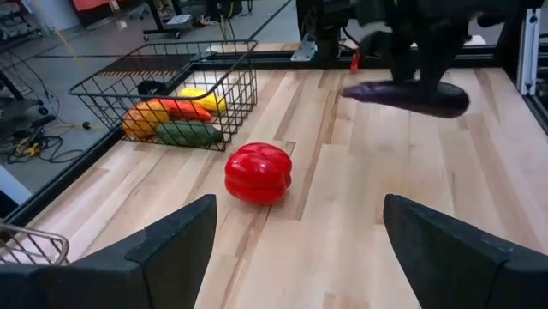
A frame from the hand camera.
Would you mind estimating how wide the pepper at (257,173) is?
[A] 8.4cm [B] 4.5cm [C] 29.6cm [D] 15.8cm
A
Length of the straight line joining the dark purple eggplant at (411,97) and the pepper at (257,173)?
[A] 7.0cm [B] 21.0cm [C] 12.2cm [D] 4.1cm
B
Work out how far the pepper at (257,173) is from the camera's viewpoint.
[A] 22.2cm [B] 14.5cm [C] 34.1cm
C
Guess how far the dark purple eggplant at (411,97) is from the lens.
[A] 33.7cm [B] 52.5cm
A
